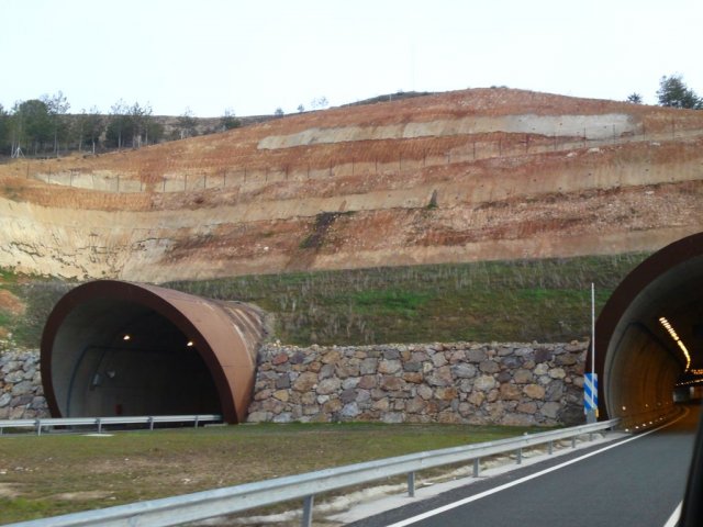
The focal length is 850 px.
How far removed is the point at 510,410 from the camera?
29.8 m

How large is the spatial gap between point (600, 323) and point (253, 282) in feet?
90.4

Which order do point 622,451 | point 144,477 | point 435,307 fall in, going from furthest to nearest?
point 435,307
point 622,451
point 144,477

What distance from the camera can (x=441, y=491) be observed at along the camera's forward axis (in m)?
13.2

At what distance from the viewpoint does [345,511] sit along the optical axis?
1122cm

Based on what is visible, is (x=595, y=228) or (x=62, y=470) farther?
(x=595, y=228)

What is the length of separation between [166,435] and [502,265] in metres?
28.5

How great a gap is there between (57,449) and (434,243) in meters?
41.2

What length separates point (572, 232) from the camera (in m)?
56.0

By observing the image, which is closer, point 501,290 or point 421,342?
point 421,342

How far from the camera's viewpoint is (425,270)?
50344mm

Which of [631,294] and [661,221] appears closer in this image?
[631,294]

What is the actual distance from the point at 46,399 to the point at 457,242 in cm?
3304

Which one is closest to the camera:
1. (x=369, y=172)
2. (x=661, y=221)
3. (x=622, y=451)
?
(x=622, y=451)

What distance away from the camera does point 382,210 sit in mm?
65750

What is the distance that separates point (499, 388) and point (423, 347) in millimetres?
3194

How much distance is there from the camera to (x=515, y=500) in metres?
11.9

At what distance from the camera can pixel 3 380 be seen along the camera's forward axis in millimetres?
34625

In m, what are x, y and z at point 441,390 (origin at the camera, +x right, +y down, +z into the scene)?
(3.22, 4.57, 30.77)

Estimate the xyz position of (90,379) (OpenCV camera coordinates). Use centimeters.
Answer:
(-1015, 451, 3325)

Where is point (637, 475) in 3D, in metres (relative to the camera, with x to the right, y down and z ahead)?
(4.96, 3.68, 14.81)

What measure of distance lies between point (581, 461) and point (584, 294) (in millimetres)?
22435

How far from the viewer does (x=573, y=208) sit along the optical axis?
5962 centimetres
